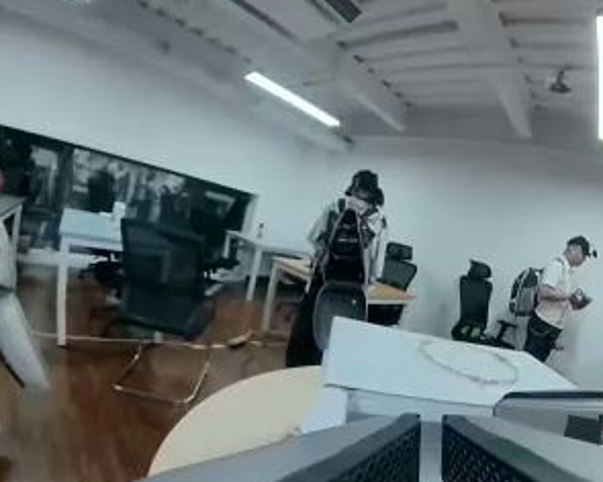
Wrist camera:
Q1. Identify whichever of the plate seen at (x=452, y=352) and the point at (x=213, y=350) lies farther from the camera.
A1. The point at (x=213, y=350) is the more distant one.

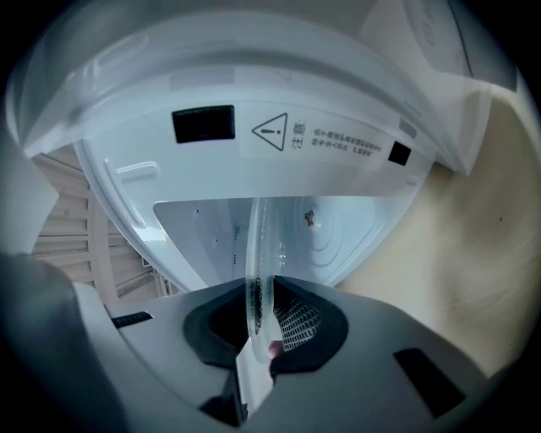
Q2. Identify whichever of the point at (x=336, y=220) and the microwave seen at (x=278, y=136) lies farther from the camera.
A2. The point at (x=336, y=220) is the more distant one.

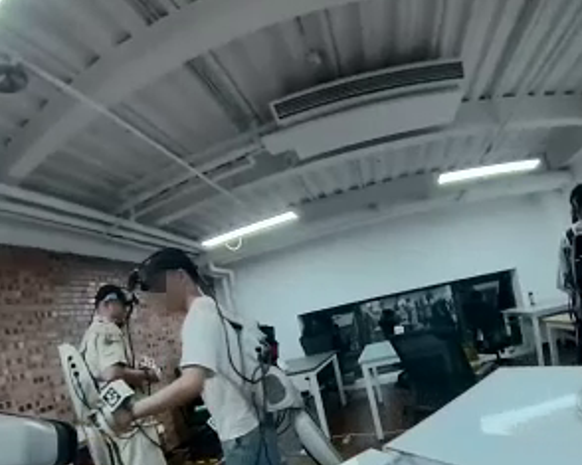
Q3. Identify whichever of the point at (x=444, y=127) and the point at (x=533, y=279) lies farther from the camera.
A3. The point at (x=533, y=279) is the more distant one.

